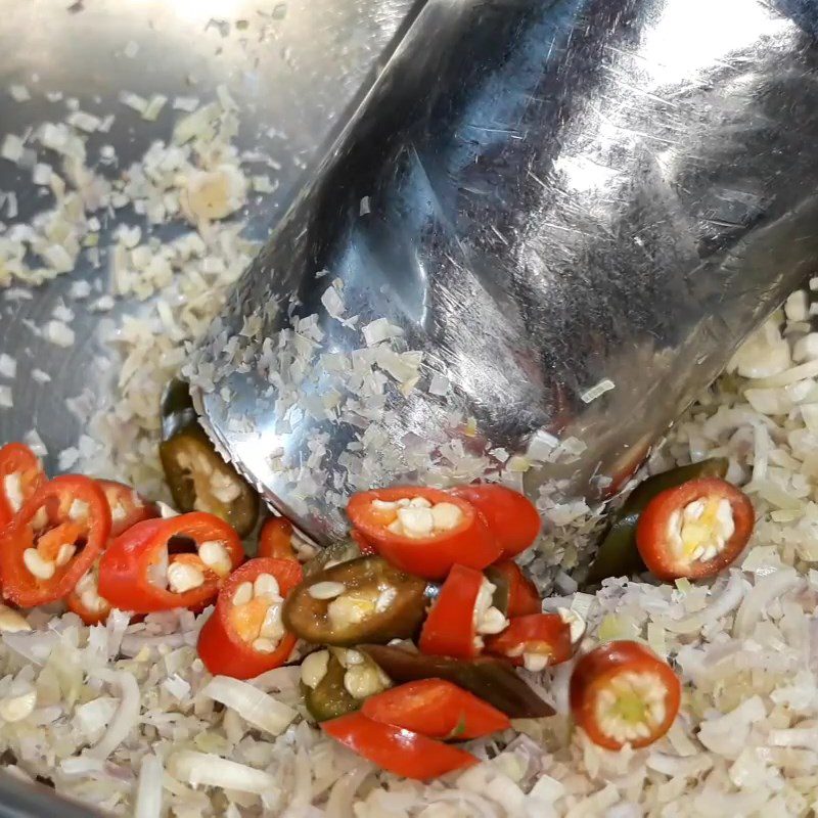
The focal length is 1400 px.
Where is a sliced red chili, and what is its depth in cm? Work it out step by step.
Location: (397, 747)
Edges: (321, 725), (476, 762)
Apparent size = sqrt((476 - 321)**2 + (762 - 725)**2) = 159 px
Actual size ~ 2.3 cm
Distance from the camera = focal length * actual size / apparent size = 1400 * 2.3 / 159 = 20.3 cm
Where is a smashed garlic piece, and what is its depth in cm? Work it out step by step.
Location: (212, 193)
Edges: (180, 206), (246, 180)
Apparent size = sqrt((246 - 180)**2 + (206 - 180)**2) = 71 px
Actual size ~ 1.4 cm
Distance from the camera = focal length * actual size / apparent size = 1400 * 1.4 / 71 = 27.6 cm
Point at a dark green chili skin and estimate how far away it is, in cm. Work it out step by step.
Location: (464, 676)
Edges: (358, 647), (552, 709)
Apparent size = sqrt((552 - 358)**2 + (709 - 647)**2) = 204 px
Actual size ~ 3.1 cm
Distance from the camera = focal length * actual size / apparent size = 1400 * 3.1 / 204 = 21.3 cm
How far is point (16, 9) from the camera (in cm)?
26.1
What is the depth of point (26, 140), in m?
0.265
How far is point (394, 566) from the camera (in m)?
0.223
